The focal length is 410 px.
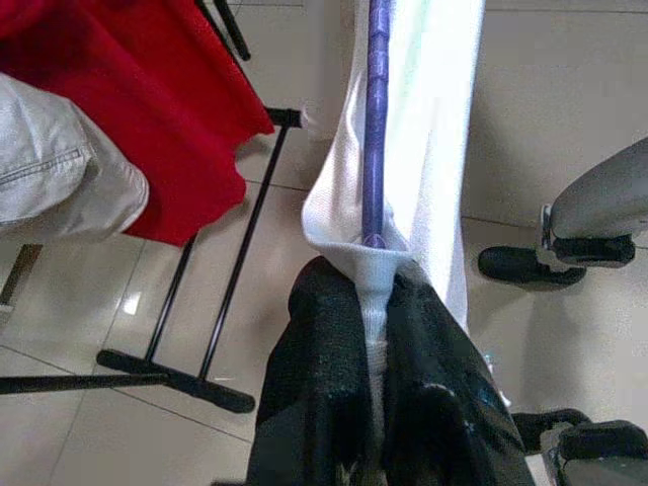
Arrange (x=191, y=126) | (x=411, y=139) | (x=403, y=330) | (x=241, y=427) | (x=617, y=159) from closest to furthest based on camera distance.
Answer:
(x=403, y=330) < (x=411, y=139) < (x=617, y=159) < (x=191, y=126) < (x=241, y=427)

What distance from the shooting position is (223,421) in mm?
850

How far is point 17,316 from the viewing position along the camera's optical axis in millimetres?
1062

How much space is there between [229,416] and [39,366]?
539 mm

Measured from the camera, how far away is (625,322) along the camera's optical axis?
73.2 cm

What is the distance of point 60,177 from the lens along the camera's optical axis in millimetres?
413

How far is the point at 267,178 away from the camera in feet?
3.21

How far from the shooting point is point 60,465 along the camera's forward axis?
0.91 metres

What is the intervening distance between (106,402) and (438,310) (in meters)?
1.06

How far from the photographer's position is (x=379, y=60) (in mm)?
100

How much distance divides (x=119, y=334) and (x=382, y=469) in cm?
106.5

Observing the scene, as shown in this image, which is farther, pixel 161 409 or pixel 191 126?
pixel 161 409

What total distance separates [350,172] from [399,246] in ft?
0.07

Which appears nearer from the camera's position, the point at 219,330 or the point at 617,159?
the point at 617,159

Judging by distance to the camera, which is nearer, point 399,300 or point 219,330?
point 399,300

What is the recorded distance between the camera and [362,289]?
0.235ft

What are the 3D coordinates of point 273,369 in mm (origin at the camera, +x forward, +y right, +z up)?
(69, -9, -21)

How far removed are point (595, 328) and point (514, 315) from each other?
0.452ft

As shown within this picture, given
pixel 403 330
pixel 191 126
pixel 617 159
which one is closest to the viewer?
pixel 403 330

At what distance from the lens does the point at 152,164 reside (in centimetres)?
63.6

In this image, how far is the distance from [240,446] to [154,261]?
18.88 inches

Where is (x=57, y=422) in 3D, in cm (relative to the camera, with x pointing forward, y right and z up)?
(93.7, -61.9, -40.6)

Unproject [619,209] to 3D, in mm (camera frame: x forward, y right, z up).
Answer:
(383, 275, 34)
